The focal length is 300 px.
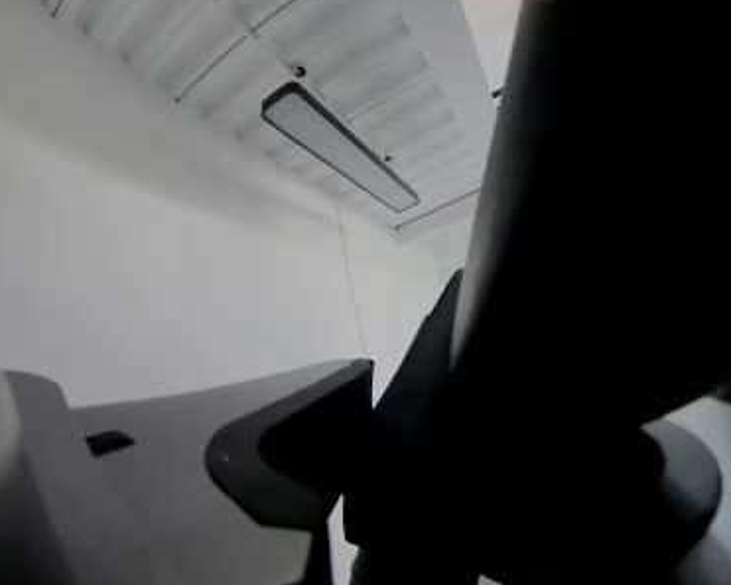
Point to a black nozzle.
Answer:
(724,113)

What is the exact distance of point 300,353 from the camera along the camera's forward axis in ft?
5.39

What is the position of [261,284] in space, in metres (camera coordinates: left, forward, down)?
(0.526, 1.572, -0.029)

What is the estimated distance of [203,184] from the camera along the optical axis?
1.41 meters

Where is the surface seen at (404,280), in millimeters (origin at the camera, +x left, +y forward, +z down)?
(-392, 3065, -115)

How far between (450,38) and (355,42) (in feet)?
1.50

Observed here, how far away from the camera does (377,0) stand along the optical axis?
0.92 metres

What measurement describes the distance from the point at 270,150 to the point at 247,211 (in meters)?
0.49

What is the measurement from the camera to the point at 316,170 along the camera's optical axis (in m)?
2.08

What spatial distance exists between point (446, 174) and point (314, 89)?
137.6 cm

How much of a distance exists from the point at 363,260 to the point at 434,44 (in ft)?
5.67

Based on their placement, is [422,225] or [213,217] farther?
[422,225]

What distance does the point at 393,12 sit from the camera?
38.21 inches

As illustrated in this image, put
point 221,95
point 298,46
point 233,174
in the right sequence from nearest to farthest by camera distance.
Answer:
point 298,46
point 221,95
point 233,174

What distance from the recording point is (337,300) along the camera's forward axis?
2061mm

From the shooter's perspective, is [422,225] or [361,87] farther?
[422,225]

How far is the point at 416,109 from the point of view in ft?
5.20

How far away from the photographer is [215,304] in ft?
4.33
